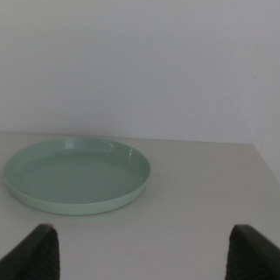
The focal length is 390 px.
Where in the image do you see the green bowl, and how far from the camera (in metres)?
[78, 173], 0.532 metres

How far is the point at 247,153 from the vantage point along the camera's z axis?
0.634 m

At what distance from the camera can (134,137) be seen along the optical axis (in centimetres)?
65.4

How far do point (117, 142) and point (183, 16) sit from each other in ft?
0.707

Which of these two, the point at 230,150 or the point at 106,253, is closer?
the point at 106,253

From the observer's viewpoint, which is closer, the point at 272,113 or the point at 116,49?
the point at 116,49

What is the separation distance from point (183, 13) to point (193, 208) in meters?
0.282

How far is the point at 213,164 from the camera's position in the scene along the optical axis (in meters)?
0.586

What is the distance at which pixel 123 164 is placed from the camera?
557 millimetres

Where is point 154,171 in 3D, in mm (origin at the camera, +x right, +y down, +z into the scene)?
(20, 45, 552)

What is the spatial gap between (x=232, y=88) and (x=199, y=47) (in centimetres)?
8.4

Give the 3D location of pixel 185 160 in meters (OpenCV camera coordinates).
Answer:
(0.068, 0.031, 0.594)

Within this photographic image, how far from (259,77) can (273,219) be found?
9.61 inches

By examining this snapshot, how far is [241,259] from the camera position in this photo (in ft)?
0.351

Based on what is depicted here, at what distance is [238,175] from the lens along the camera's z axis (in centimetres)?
55.9

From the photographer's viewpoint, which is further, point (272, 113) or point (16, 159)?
point (272, 113)

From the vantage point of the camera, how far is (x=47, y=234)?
0.103 meters

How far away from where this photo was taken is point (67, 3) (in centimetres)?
56.6
